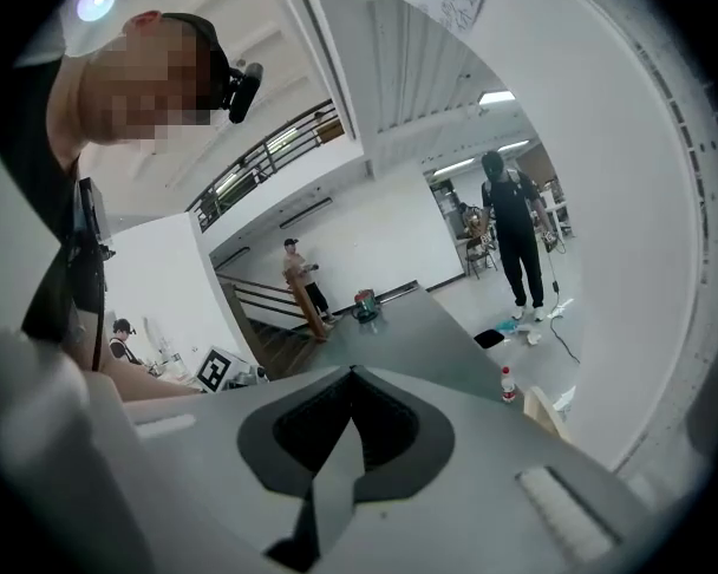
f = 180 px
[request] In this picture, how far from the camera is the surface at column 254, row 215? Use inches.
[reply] 100.9 inches
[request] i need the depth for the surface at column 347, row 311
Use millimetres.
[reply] 3856 millimetres
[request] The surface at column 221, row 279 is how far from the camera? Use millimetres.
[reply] 3353 millimetres
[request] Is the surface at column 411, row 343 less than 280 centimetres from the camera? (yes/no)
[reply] yes
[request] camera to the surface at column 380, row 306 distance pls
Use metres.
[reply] 3.342 metres
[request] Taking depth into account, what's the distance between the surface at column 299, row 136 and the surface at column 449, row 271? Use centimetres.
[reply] 378.0 centimetres
